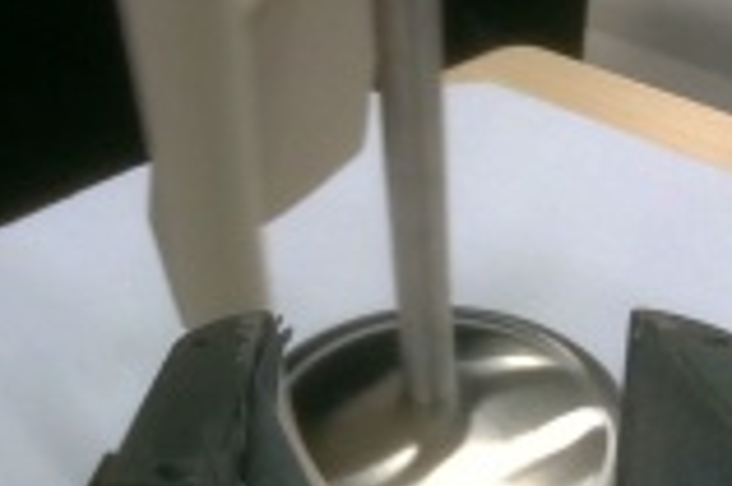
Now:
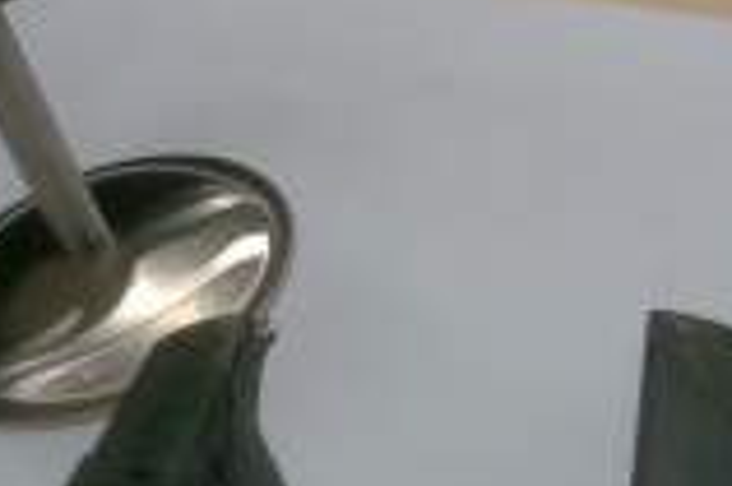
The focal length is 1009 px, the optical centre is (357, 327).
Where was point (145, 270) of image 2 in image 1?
[480, 426]
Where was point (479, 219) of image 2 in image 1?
out of view
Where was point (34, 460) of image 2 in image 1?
out of view
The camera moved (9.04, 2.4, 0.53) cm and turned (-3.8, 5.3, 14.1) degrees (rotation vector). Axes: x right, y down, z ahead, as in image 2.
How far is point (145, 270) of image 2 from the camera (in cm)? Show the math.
In image 1: (480, 426)
Lens distortion: small
Corrected for the turn = (480, 426) rotated by (3.8, -5.3, -14.1) degrees = (399, 338)
Shift in x = 399 - 145 = 254 px
Pixels from centre = 399 - 357 = 42 px
Depth = (focal length * move right - pixels from centre * move ahead) / shift = (1009 * 9.04 - 42 * 0.53) / 254 = (9121.36 - 22.26) / 254 = 9099.1 / 254 = 35.8 cm
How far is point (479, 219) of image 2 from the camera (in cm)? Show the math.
In image 1: out of view, so can't triangulate
Depth ~ 35.2 cm
